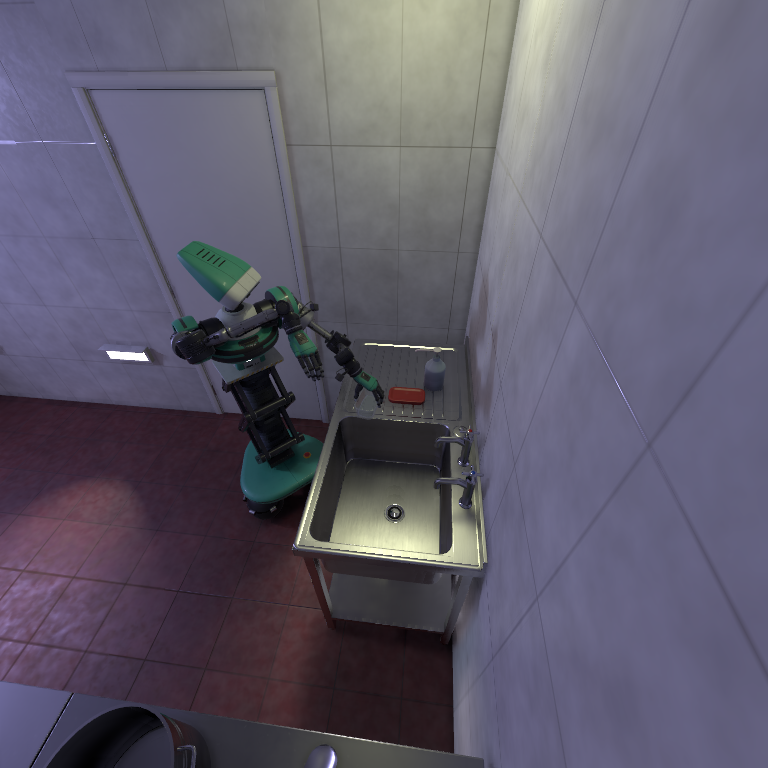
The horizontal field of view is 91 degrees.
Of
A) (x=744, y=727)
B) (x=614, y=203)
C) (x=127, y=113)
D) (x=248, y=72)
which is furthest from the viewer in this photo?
(x=127, y=113)

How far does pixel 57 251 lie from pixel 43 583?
71.84 inches

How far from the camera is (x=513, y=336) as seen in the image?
1.026 meters

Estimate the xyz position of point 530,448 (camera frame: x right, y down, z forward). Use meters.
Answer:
(0.315, 0.139, 0.805)

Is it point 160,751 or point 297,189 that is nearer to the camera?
point 160,751

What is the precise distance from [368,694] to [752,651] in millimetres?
1844

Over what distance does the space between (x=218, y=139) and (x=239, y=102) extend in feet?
0.618

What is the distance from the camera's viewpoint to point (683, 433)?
1.145 feet

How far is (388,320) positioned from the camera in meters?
2.181

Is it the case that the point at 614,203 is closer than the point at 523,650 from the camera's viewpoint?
Yes

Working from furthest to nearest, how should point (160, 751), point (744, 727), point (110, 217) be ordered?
point (110, 217), point (160, 751), point (744, 727)

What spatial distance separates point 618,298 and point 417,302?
163.7 centimetres

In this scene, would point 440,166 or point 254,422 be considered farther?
point 254,422

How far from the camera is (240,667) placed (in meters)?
1.723

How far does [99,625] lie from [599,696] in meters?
2.323

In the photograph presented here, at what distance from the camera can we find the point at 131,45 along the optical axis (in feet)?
4.838

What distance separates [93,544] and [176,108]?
2.312 metres

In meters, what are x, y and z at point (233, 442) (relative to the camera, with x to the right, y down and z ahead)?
(-1.087, 0.423, 2.708)

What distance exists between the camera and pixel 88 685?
167.9cm

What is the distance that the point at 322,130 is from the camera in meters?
1.590

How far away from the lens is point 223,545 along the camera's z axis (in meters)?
2.147

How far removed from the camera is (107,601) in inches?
76.16

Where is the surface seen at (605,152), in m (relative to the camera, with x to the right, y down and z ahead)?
(0.326, -0.340, 0.551)
